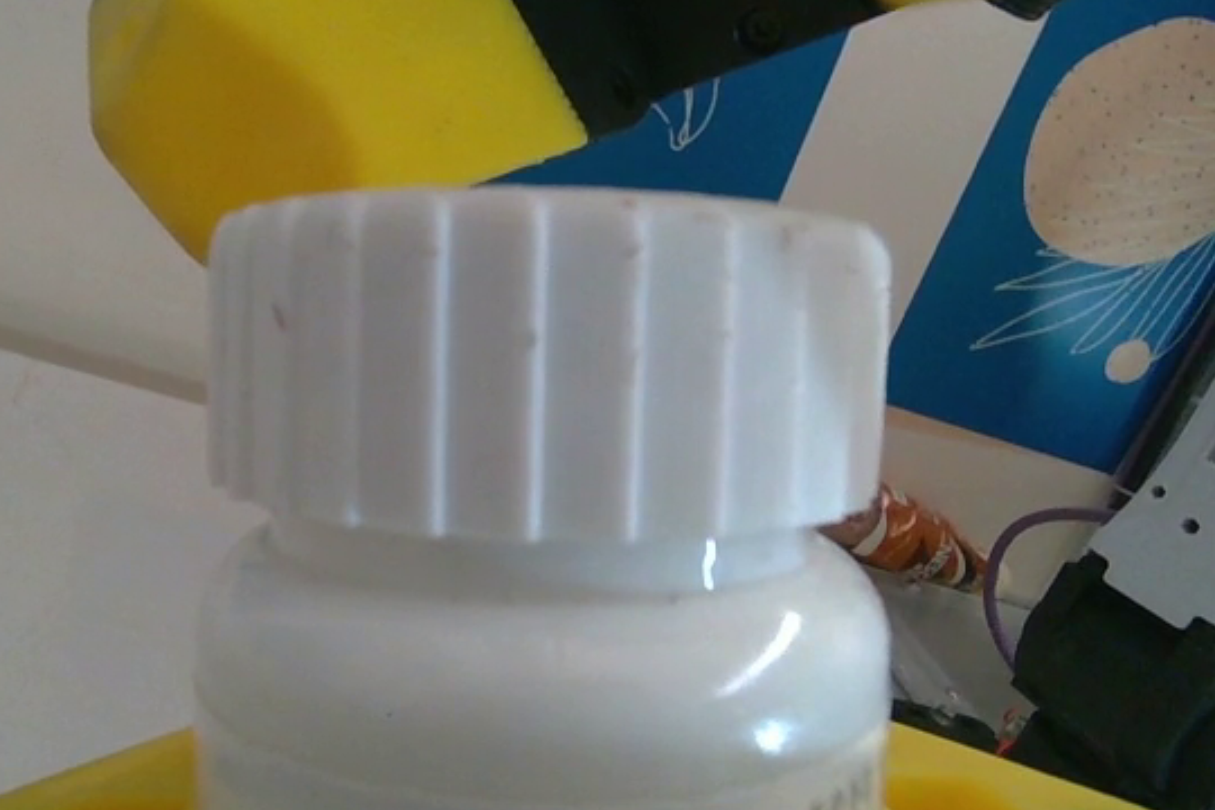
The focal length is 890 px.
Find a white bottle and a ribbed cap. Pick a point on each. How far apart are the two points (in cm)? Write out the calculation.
White bottle: pixel (543, 748), depth ≈ 5.4 cm
Ribbed cap: pixel (552, 370), depth ≈ 5.4 cm
Gap in the image plane ≈ 2.3 cm
Depth gap = 5.4 - 5.4 = 0.0 cm
Distance = sqrt(gap in the image plane^2 + depth gap^2) = sqrt(2.3^2 + 0.0^2) = 2.3 cm
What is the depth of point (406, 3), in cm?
9.6
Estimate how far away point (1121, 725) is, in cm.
35.2
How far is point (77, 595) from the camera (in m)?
0.375
